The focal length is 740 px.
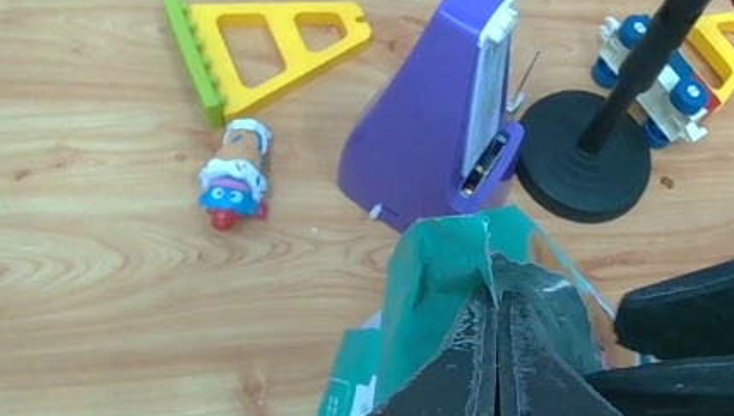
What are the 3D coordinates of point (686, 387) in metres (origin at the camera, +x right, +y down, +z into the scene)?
(0.052, 0.029, 0.113)

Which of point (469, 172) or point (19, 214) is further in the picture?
point (19, 214)

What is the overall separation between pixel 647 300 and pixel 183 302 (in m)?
0.39

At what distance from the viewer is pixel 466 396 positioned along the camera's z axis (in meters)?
0.09

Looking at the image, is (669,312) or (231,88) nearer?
(669,312)

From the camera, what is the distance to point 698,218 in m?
0.54

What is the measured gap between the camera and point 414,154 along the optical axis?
0.45 meters

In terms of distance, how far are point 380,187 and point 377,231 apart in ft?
0.13

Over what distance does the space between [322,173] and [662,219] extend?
0.26m

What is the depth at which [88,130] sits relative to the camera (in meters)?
0.54

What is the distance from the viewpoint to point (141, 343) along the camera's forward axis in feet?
1.58

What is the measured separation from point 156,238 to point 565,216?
0.28 meters

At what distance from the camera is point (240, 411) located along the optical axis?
467 mm

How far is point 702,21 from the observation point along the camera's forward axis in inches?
23.34

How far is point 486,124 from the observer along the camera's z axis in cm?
43.5

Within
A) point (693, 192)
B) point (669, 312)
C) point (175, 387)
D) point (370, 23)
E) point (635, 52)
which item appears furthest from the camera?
point (370, 23)

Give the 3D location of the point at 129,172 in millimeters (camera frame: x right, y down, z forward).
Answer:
(-154, -24, 528)

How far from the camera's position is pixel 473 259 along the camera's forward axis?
0.15 meters

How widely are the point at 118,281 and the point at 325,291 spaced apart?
127mm

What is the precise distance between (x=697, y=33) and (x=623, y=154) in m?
0.15

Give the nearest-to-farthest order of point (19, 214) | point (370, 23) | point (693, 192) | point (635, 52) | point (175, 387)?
point (635, 52)
point (175, 387)
point (19, 214)
point (693, 192)
point (370, 23)

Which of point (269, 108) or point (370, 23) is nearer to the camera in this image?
point (269, 108)

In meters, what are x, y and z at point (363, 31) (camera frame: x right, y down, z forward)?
(0.000, -0.133, 0.572)
